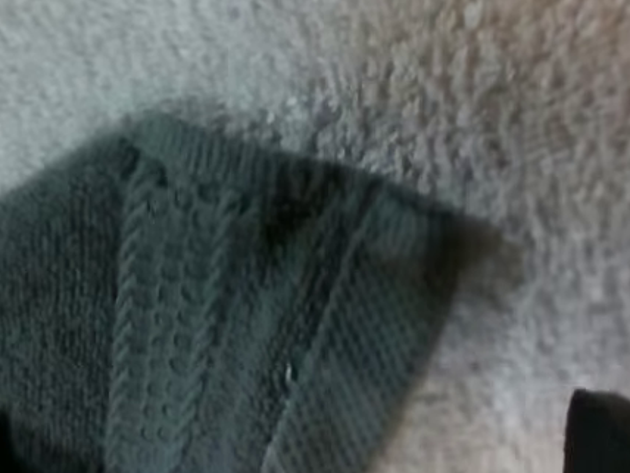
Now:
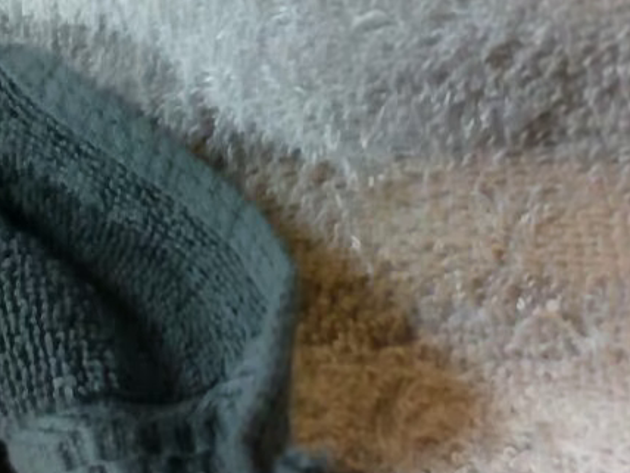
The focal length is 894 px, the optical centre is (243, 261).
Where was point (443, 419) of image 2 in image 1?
out of view
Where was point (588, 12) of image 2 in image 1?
out of view
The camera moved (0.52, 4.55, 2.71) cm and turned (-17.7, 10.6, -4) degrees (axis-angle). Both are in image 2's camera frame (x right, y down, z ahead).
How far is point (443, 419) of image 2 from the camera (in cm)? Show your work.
In image 1: out of view, so can't triangulate
Depth by eye ~ 16.6 cm
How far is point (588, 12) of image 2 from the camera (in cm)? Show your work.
In image 1: out of view, so can't triangulate
Depth by eye ~ 12.8 cm
